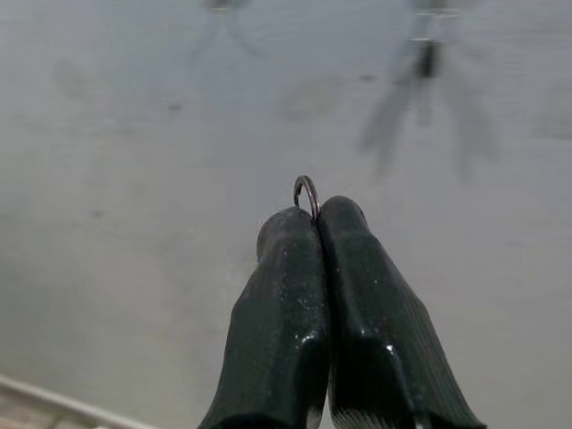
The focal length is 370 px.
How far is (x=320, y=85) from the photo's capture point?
384 mm

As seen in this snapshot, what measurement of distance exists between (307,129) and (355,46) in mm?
98

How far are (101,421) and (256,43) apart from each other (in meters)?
0.94

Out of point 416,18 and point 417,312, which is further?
point 416,18

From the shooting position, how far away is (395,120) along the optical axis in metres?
0.37

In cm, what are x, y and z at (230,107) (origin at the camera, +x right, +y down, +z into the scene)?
(-6.6, -12.6, 43.5)

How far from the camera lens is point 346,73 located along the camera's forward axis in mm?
369

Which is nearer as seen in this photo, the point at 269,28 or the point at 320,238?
the point at 320,238

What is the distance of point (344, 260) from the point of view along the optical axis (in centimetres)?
7.0

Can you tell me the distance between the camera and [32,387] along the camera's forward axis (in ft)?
3.12

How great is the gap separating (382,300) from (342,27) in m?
0.35

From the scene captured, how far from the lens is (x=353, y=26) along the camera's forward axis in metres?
0.35

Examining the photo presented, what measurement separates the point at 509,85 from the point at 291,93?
206 millimetres

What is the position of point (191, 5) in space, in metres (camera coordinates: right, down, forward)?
(-0.103, -0.226, 0.398)

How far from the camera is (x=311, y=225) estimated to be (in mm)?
84

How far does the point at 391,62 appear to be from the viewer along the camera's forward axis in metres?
0.35

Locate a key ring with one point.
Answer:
(309,189)

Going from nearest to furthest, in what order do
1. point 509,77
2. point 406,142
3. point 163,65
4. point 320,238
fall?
point 320,238 → point 509,77 → point 406,142 → point 163,65
